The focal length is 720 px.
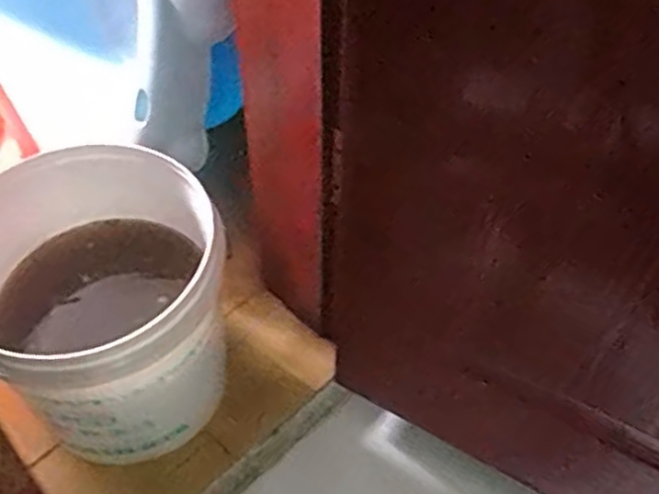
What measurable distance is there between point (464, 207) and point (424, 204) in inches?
1.62

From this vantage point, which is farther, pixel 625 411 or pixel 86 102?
pixel 86 102

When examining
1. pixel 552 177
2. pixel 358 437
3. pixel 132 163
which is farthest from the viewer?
pixel 358 437

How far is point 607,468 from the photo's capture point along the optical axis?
694mm

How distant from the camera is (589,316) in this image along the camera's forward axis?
23.40 inches

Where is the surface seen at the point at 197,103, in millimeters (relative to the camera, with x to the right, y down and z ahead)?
(-157, -171, 860)

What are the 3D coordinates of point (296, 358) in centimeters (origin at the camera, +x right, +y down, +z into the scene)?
(-4.1, 13.9, 90.4)

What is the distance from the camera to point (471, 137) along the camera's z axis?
0.56 metres

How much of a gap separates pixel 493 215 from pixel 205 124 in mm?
419

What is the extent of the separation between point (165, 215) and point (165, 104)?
145mm

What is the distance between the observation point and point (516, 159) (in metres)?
0.54

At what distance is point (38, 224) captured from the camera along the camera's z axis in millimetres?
815

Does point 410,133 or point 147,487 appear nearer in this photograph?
point 410,133

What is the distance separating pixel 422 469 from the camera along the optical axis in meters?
0.87

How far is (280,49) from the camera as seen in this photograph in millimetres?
636

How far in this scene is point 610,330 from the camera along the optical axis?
0.59m

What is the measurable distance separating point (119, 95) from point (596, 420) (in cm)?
105.3

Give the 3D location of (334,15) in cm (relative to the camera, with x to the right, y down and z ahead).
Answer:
(0.4, -18.1, 56.4)

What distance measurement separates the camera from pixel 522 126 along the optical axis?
51.3 cm

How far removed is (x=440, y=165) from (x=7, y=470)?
0.38 m

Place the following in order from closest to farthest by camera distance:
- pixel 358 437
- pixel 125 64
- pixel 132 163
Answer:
1. pixel 132 163
2. pixel 358 437
3. pixel 125 64

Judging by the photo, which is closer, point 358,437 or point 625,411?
point 625,411

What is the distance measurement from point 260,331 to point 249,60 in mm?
373
